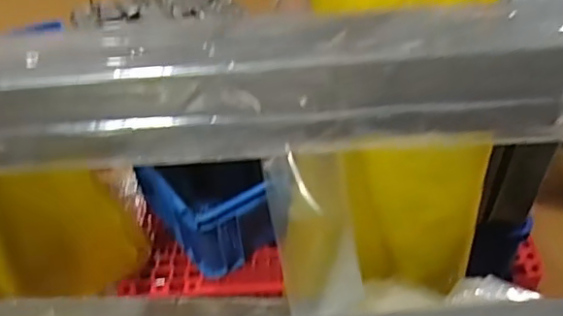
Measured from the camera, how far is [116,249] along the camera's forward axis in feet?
5.274

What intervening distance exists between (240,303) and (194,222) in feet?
1.932

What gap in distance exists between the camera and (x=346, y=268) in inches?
33.58

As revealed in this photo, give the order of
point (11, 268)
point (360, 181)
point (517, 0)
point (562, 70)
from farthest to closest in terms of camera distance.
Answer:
point (11, 268) > point (360, 181) > point (517, 0) > point (562, 70)

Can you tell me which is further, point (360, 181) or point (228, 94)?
point (360, 181)

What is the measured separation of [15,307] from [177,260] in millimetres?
753

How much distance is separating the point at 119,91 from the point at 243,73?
96 mm

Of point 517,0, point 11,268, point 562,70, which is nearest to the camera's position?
point 562,70

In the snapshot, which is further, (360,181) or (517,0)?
(360,181)

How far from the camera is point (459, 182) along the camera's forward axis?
0.987m

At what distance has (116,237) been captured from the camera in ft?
5.206

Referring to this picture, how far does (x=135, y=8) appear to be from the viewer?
5.173ft

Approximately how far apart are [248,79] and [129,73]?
0.089 m

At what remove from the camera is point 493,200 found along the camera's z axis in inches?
52.80

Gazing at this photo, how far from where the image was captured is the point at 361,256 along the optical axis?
3.419 feet

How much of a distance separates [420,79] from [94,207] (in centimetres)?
119.8

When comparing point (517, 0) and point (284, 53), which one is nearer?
point (284, 53)

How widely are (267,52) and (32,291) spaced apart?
124.4 centimetres

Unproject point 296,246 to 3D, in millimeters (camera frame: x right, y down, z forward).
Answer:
(23, 128, 842)

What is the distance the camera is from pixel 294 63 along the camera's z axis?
0.456 m

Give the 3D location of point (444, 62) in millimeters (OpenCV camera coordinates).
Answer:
(125, -72, 451)

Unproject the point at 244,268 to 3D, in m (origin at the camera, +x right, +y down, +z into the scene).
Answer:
(-0.103, 0.316, 1.677)

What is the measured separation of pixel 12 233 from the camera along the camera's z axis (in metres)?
1.369
